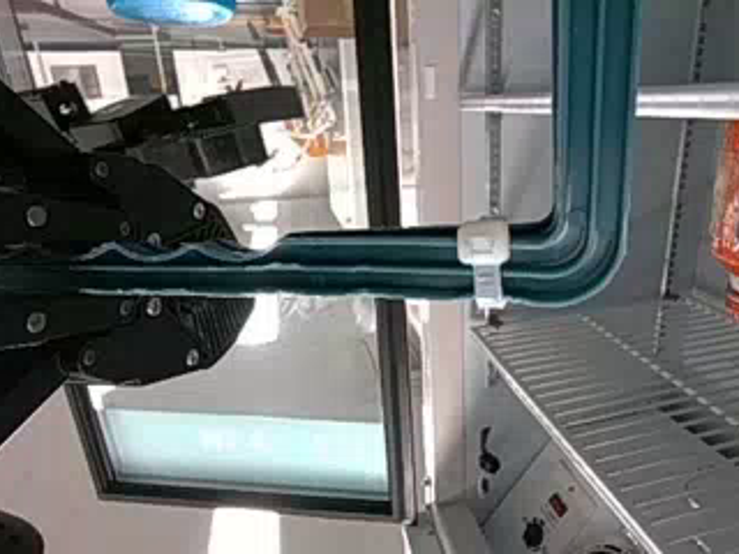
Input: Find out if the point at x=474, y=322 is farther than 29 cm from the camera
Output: Yes.
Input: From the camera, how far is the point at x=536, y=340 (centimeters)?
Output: 61.0
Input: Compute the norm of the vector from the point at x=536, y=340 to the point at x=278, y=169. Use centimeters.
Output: 41.0
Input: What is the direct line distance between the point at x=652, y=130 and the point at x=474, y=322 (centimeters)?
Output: 34.5
